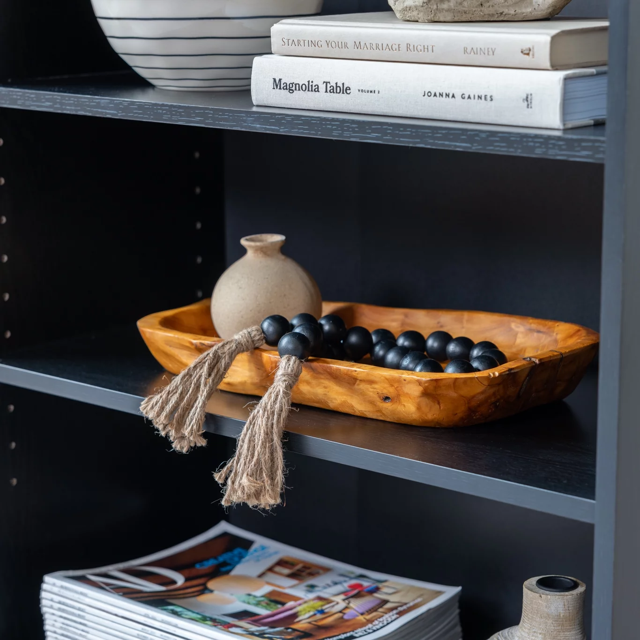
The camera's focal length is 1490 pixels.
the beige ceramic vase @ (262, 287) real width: 9 centimeters
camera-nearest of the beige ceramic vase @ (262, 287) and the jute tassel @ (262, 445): the jute tassel
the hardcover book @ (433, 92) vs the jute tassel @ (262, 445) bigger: the hardcover book
